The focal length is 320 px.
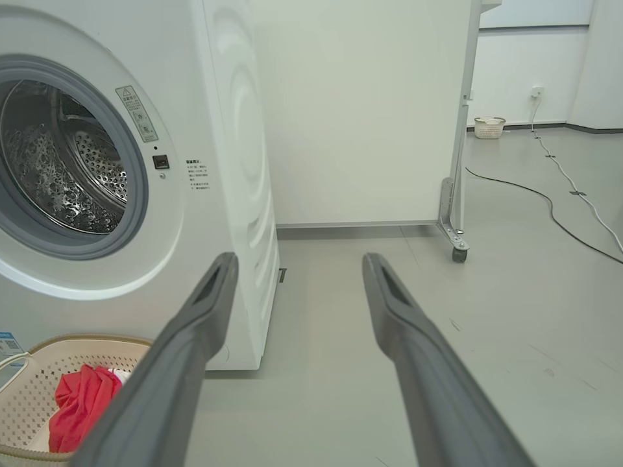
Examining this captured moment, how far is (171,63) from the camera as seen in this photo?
416mm

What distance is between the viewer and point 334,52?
3.148 feet

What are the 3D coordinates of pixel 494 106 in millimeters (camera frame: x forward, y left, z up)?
(3141, -1689, 1181)

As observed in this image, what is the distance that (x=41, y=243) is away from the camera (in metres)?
0.545

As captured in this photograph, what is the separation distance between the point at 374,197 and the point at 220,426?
2.797 feet

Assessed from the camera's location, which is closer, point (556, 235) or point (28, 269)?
point (28, 269)

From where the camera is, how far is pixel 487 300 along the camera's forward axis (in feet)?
2.924

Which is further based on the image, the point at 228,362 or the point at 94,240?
the point at 228,362

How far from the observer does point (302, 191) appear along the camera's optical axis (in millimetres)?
1130

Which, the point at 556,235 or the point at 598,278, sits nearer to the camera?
the point at 598,278

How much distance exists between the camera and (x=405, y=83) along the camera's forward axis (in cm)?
99.9

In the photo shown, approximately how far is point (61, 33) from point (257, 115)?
0.430 metres

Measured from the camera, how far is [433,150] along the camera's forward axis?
1.082 m

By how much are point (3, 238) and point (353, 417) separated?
732 millimetres

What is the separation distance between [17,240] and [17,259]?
4.1cm

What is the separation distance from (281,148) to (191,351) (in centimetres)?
104.7

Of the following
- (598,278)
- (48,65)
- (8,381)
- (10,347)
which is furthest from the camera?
(598,278)

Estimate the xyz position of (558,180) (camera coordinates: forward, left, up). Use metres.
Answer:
(1.798, -1.320, 0.283)

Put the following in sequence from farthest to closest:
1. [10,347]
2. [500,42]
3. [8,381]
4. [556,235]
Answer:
1. [500,42]
2. [556,235]
3. [10,347]
4. [8,381]

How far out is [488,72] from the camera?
9.922 ft

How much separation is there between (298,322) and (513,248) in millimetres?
825

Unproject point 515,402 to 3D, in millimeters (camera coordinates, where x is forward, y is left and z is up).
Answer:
(600, -386, -320)

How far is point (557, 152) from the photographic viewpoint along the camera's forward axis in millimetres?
2359
